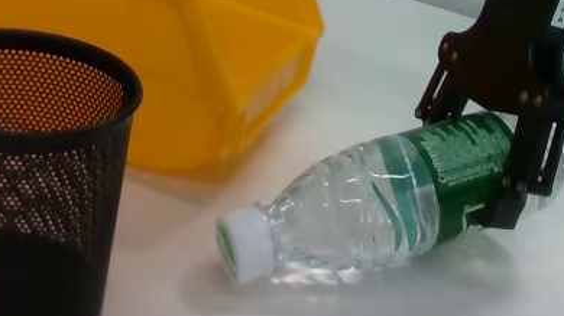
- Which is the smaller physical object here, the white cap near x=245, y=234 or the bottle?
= white cap
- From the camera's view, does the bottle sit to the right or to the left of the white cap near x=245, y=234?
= right
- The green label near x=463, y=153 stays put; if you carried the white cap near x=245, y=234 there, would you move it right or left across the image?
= right
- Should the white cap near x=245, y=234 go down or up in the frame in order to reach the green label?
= up
